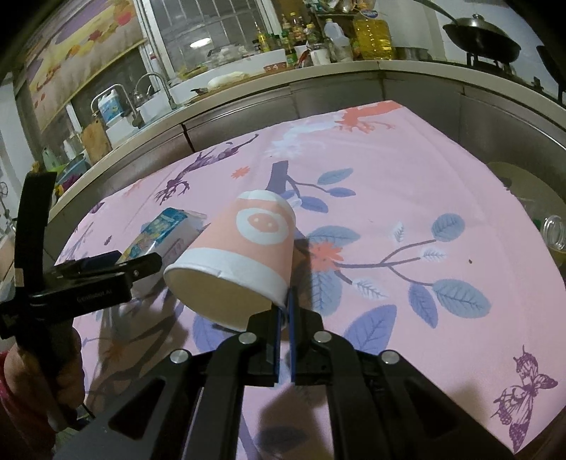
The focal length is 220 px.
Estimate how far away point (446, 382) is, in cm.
7.7
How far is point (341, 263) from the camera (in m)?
0.152
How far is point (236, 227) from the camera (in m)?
0.126
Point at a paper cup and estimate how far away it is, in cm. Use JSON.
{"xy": [244, 258], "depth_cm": 10.8}
